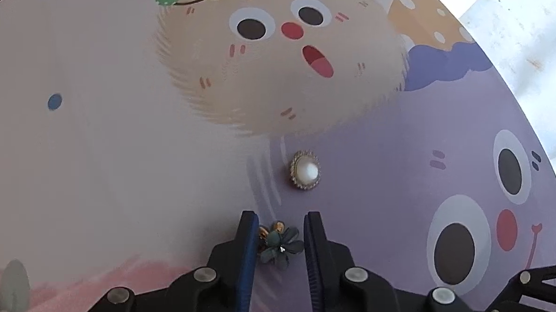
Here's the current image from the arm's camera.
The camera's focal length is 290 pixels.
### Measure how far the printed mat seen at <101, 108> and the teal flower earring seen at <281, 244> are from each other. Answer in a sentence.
I get 4.7 inches.

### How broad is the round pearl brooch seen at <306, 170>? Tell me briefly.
Looks like 0.6 inches.

